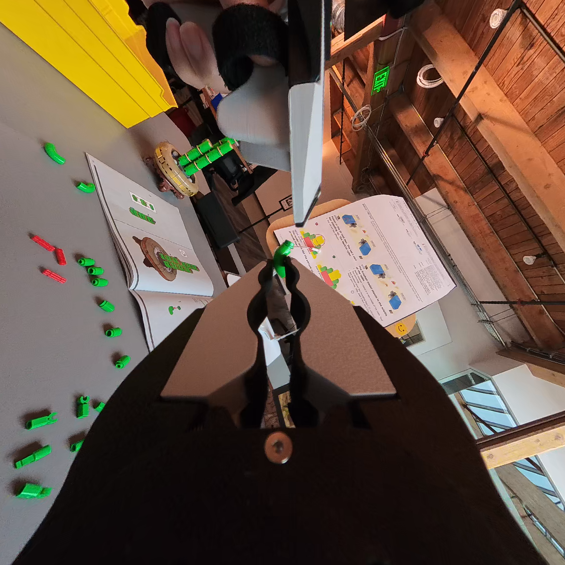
Who is nearer to the camera, the spot at (x=518, y=255) or the spot at (x=543, y=119)?
the spot at (x=543, y=119)

Given the spot at (x=109, y=7) and the spot at (x=280, y=489), return the one closer to the camera.
the spot at (x=280, y=489)

Between the spot at (x=558, y=476) and the spot at (x=306, y=157), which is further from where the shot was taken?
the spot at (x=558, y=476)

What is the true 3D distance from the spot at (x=543, y=119) to the spot at (x=470, y=185)?
1.30 m

